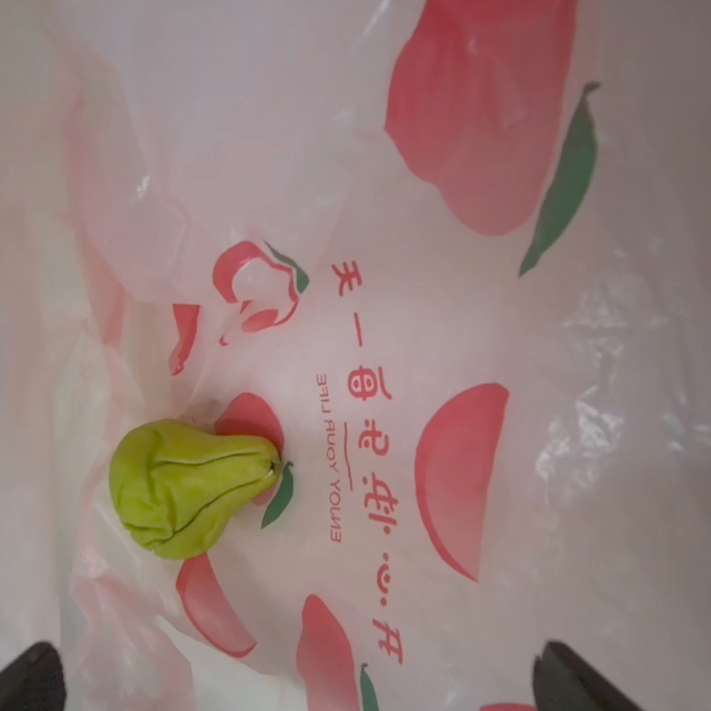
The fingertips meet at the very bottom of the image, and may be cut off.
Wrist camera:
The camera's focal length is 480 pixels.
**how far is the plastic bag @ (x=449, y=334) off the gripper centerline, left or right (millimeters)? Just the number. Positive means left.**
-52

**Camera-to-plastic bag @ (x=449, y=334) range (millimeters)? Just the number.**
159

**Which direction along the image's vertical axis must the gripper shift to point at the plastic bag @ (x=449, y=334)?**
up

